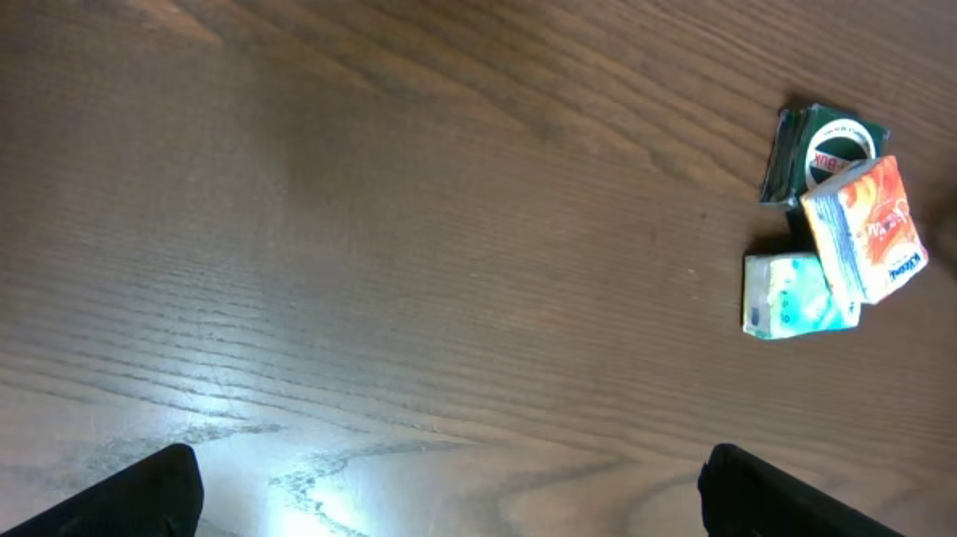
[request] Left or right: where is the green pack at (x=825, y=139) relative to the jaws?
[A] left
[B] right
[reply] [B]
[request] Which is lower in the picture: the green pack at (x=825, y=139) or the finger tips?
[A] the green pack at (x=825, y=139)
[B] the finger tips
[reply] [B]
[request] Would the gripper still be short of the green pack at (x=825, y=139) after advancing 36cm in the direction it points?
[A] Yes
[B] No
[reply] [B]
